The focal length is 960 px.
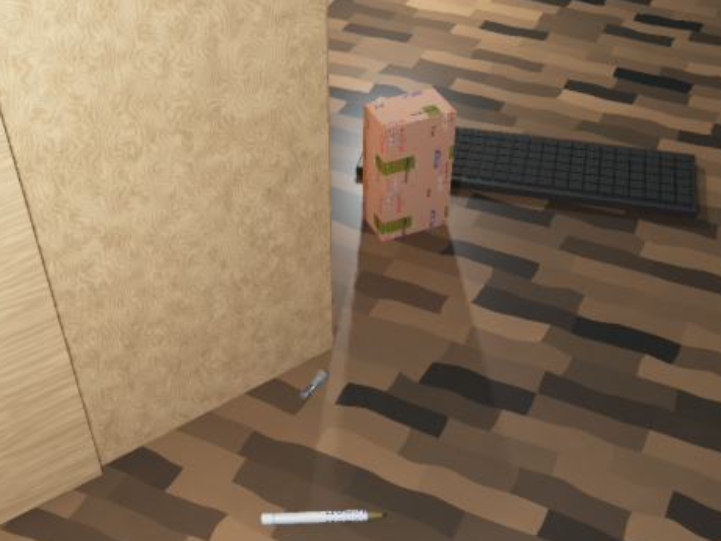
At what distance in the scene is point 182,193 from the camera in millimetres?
795

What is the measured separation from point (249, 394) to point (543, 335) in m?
0.33

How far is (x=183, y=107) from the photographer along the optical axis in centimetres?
75.1

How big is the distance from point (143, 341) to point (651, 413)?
507mm

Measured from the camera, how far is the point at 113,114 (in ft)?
2.35

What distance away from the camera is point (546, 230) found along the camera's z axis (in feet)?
3.92

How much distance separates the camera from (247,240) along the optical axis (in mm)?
871

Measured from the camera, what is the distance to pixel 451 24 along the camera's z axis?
1.62 m

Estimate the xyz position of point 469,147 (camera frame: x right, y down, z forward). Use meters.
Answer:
(0.148, -0.165, 1.311)

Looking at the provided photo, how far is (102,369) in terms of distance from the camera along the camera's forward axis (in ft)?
2.77

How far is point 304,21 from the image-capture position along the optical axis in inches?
30.69

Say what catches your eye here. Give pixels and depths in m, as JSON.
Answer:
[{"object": "keyboard", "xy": [574, 172], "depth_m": 1.264}, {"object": "box", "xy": [407, 163], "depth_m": 1.118}, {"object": "pen", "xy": [319, 516], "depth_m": 0.858}]

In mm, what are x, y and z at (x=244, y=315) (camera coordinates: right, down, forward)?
(-112, 43, 922)
